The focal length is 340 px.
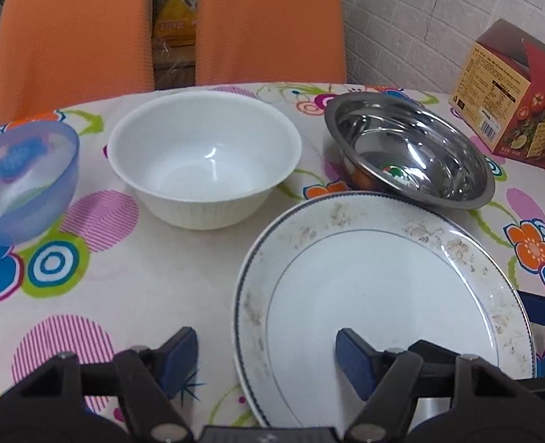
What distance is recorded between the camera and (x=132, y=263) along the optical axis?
0.181 m

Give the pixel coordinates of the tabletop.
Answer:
(177,276)

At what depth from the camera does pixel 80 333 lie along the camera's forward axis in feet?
0.483

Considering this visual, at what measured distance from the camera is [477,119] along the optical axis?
371 mm

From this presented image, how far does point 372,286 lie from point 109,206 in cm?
17.5

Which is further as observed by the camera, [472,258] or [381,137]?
[381,137]

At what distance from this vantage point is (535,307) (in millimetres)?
165

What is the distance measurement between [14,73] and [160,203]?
2.204ft

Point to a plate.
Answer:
[382, 295]

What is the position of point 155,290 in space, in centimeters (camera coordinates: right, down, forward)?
(-6.3, 3.6, 17.2)

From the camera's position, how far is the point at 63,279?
16.5 cm

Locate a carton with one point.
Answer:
(528,100)

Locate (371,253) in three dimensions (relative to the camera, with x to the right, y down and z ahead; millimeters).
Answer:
(61, 19, 203)

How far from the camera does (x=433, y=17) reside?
620 millimetres

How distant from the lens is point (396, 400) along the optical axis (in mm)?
68

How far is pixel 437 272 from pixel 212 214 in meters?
0.144

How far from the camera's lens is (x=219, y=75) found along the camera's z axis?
69.8 centimetres

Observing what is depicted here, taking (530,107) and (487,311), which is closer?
(487,311)

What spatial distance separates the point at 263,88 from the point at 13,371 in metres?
0.333
